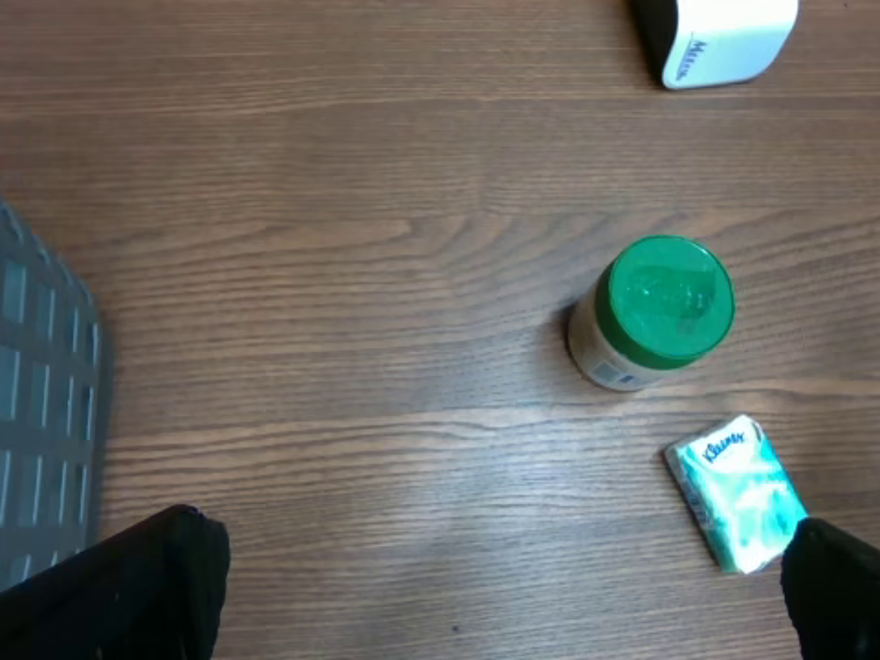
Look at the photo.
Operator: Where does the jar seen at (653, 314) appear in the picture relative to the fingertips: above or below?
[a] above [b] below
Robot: a
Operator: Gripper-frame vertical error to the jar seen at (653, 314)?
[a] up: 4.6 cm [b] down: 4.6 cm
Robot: b
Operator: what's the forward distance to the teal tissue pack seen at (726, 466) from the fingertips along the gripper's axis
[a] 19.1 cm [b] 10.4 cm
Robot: a
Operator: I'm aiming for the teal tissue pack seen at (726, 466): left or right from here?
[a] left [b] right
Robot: b
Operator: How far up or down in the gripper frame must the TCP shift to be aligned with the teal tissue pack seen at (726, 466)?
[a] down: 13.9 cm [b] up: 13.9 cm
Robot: a
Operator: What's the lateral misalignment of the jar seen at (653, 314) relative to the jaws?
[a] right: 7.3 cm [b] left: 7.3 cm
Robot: a
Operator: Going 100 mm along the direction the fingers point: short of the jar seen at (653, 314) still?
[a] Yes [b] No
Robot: a
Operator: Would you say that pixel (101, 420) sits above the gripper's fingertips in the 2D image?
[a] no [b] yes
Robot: b
